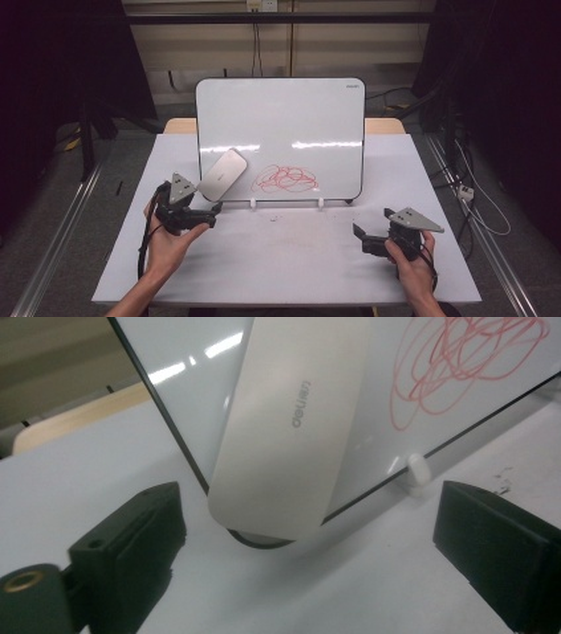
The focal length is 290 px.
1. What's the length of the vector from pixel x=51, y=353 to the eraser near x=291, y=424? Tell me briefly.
Best guess: 133.1 centimetres.
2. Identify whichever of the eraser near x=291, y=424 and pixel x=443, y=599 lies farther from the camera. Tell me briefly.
Pixel x=443, y=599 lies farther out.
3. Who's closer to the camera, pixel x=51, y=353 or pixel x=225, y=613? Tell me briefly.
Going with pixel x=225, y=613.
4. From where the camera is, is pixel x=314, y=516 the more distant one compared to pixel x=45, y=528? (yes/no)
no
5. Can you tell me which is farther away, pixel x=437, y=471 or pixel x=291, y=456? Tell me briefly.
Pixel x=437, y=471, it's more distant.
